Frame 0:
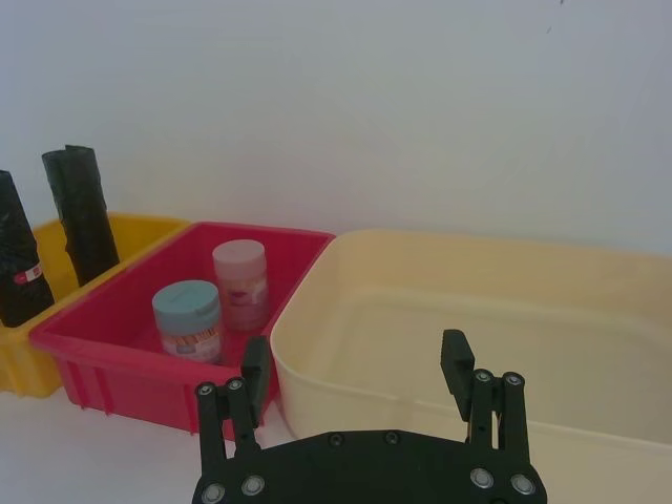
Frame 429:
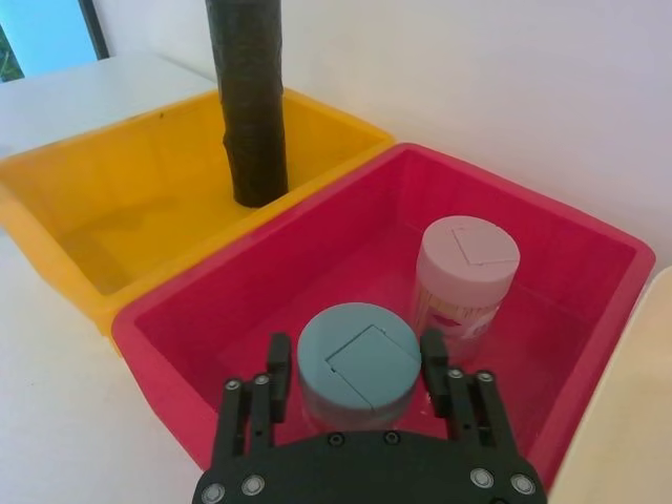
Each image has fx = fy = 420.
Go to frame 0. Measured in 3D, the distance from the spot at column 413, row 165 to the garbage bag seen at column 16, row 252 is 40.1cm.
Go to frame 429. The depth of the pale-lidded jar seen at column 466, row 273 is 20.2cm.
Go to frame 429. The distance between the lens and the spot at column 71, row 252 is 31.7cm.
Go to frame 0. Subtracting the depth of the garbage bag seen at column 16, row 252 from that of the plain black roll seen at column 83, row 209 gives 9.4cm.
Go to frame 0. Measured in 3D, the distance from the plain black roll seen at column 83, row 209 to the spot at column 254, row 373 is 38.6cm.
